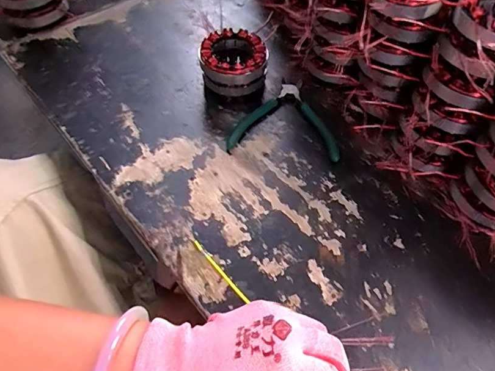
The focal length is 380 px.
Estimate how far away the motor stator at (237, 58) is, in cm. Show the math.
Edges: (198, 58), (268, 58)
True size across the view ≈ 9.5 cm
Size in pixels = 268 − 198 = 70 px
Depth = focal length × true size ÷ size in pixels = 380 × 9.5 ÷ 70 = 51.6 cm
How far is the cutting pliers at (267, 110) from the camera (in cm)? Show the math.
Edges: (225, 139), (340, 151)
True size across the view ≈ 15.4 cm
Size in pixels = √((340 − 225)² + (151 − 139)²) = 116 px
Depth = focal length × true size ÷ size in pixels = 380 × 15.4 ÷ 116 = 50.4 cm
